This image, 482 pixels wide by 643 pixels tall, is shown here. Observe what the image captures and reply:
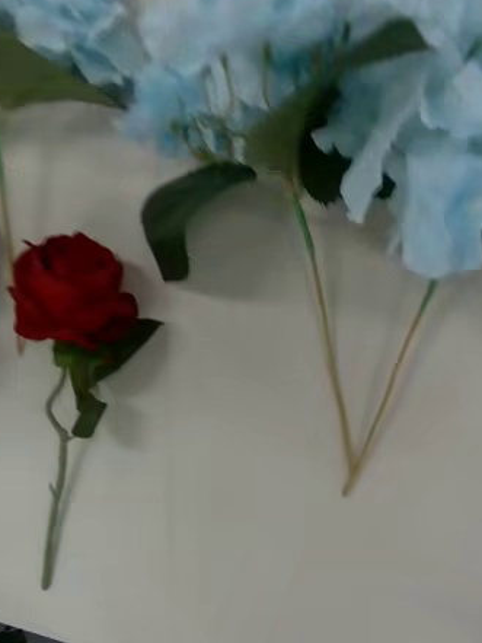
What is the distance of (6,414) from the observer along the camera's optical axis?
1.559 ft

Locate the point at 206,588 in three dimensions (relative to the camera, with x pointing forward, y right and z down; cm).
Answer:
(42.7, -2.7, 20.5)

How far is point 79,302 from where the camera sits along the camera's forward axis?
36.2 cm

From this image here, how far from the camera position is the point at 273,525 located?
395 mm

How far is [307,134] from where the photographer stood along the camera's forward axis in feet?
0.88

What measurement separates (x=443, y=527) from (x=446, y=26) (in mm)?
277

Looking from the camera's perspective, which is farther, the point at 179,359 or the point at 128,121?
the point at 179,359

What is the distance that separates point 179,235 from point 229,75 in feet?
0.31

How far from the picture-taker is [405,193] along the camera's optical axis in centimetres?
24.2

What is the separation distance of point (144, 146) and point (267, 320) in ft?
0.45

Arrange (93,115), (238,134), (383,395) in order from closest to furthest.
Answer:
(238,134) → (383,395) → (93,115)

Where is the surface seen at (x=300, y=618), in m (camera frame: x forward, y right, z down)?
(0.399, 0.043, 0.216)

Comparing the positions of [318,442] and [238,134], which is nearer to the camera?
[238,134]

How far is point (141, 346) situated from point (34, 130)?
0.17 metres

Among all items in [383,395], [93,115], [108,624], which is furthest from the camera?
[108,624]

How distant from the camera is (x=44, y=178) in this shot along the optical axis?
0.42 metres

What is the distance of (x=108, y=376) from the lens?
42.7 cm

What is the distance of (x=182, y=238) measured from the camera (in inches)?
13.52

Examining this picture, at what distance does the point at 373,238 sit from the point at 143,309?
6.55 inches

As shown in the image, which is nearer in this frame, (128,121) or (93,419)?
(128,121)

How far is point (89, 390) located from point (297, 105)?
0.799ft

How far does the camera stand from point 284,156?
0.27 metres

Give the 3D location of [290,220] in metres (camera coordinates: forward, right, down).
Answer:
(0.354, 0.031, -0.061)
